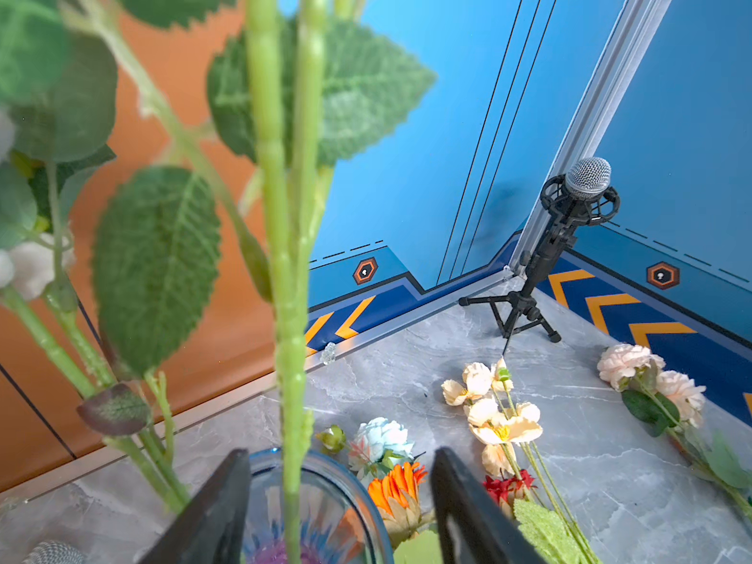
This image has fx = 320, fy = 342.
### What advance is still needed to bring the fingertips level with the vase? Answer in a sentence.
The axial distance from the jaws to the vase is 27 millimeters.

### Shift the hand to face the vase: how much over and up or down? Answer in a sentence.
In the wrist camera view, aligning the jaws with the vase takes a move of 1 millimeter to the right and 89 millimeters down.

